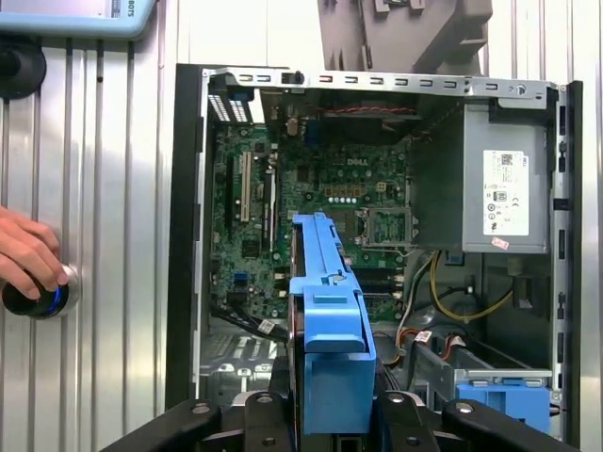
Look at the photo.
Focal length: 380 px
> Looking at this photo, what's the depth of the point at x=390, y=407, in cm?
It's about 10.7 cm away.
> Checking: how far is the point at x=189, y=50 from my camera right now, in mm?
I'd say 496 mm.
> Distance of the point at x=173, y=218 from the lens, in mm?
It's about 312 mm away.
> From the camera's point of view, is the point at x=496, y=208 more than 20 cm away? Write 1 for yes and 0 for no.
1
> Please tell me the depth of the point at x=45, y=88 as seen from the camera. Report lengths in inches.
The depth is 19.2 in.
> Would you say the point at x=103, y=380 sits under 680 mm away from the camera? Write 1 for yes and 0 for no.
1
